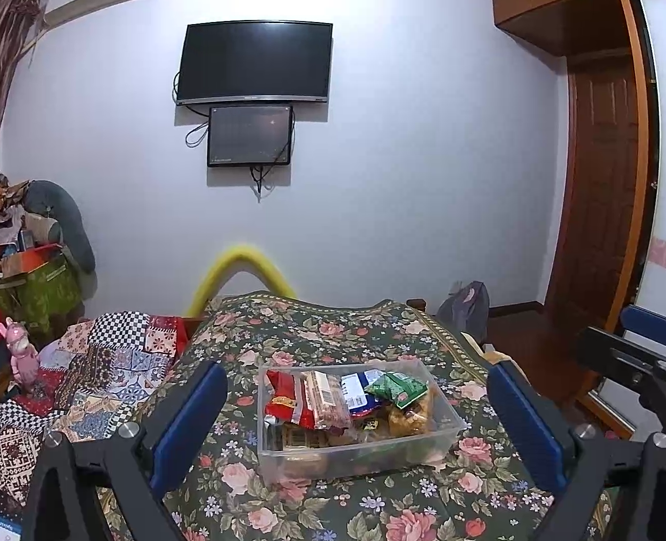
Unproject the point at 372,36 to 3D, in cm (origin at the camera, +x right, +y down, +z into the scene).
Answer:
(17.9, -123.6, 131.4)

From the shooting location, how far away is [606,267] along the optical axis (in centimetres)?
142.5

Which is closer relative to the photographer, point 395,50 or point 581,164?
point 395,50

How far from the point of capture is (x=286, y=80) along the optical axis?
126.6 cm

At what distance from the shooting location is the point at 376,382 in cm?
38.5

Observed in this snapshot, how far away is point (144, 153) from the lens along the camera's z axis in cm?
128.4

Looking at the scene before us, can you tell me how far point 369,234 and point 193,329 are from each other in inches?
40.91

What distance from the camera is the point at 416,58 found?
1.392 metres

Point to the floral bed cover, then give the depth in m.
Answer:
[358, 531], 0.256 m

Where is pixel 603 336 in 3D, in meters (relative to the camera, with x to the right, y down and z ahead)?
(0.113, 0.028, 0.094)

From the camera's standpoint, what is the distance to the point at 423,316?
80.7 cm

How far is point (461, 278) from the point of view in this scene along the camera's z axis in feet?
6.209

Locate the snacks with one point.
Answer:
[352,398]

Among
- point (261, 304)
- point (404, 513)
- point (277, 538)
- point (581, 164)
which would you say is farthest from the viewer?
point (581, 164)

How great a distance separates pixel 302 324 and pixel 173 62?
1.426 metres

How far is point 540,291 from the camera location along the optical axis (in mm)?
2076

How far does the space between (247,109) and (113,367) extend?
117.8 centimetres

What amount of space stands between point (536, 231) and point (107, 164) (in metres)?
2.724

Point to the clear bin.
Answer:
(440, 434)

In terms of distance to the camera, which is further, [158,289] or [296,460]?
[158,289]
